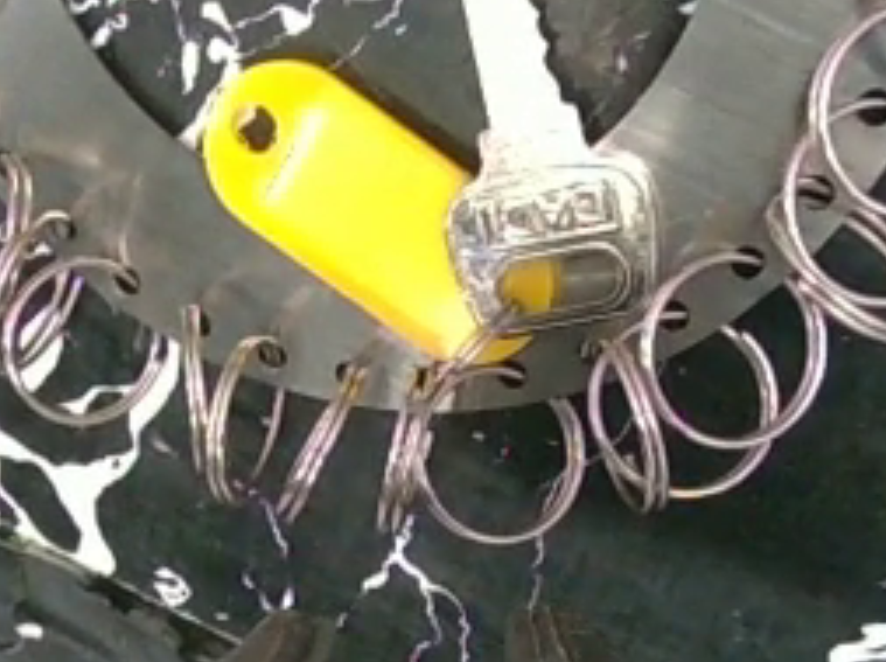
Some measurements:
**Question:** wondering how long the yellow key at (313, 166) is
**Answer:** It's 0.04 metres long.

**Question:** I need the width of the yellow key at (313, 166).
**Answer:** About 0.02 metres.

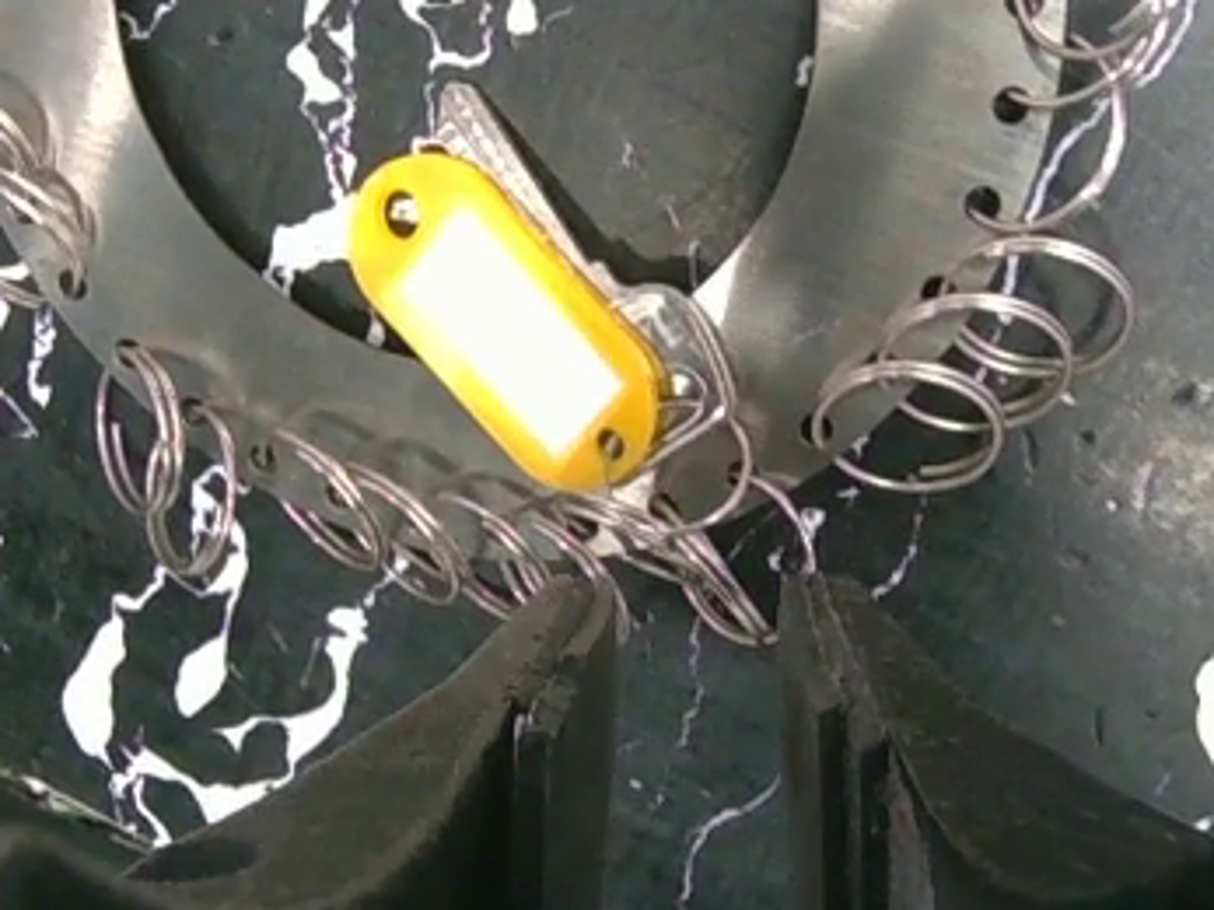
**Question:** wondering how long the orange-yellow key at (509, 323) is
**Answer:** It's 0.05 metres long.

**Question:** I need the width of the orange-yellow key at (509, 323).
**Answer:** About 0.02 metres.

